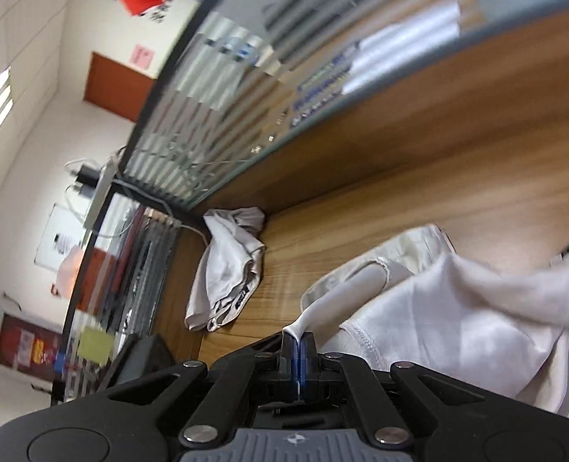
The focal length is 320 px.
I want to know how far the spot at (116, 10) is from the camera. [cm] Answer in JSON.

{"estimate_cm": 236.1}

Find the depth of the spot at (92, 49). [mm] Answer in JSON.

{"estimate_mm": 2828}

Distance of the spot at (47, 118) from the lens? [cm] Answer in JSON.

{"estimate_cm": 321.8}

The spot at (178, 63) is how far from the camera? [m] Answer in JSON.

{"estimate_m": 0.356}

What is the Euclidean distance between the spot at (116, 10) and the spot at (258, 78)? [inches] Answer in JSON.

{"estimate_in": 129.7}

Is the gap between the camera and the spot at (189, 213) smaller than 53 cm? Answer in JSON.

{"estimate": false}

